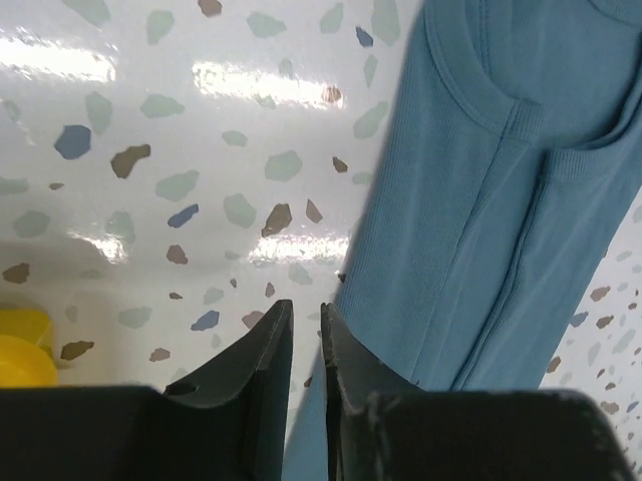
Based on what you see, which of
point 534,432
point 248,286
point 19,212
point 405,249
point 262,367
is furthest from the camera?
point 405,249

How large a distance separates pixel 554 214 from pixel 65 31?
0.287 m

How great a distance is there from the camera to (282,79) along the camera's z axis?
18.4 centimetres

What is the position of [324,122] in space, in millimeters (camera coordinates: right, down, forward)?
(-1, -61, 196)

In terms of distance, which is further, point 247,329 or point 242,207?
point 247,329

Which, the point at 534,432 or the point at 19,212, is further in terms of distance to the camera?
the point at 19,212

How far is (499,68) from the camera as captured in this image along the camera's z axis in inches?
8.60

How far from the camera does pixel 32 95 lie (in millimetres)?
154

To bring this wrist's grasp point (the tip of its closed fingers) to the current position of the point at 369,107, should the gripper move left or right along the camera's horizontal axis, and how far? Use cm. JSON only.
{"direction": "right", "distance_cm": 3.0}

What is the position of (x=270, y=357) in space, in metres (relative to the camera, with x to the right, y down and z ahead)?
(-0.013, 0.026, 0.089)

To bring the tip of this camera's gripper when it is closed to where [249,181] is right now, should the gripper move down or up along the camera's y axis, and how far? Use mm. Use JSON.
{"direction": "up", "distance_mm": 55}

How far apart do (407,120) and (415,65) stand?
0.028 meters

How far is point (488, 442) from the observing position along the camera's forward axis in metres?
0.031

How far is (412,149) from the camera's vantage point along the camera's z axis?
216mm

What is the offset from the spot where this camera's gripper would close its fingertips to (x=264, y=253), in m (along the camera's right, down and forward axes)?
(-0.025, -0.020, 0.058)

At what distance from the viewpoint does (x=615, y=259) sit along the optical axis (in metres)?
0.302

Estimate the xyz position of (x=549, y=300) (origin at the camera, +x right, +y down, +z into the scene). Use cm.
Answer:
(16.4, 4.2, 28.7)

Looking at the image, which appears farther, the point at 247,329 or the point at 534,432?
the point at 247,329

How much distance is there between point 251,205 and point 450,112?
0.121 meters

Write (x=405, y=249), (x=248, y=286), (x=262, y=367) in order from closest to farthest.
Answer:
(x=262, y=367) < (x=248, y=286) < (x=405, y=249)

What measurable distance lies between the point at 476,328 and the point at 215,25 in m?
0.238

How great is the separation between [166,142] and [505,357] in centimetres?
26.8

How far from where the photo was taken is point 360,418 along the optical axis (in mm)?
40

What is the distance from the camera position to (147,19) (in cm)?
16.0

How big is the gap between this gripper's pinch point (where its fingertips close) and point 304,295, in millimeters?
73

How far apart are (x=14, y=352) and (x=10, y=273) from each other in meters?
0.061

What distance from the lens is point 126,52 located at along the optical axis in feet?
0.527
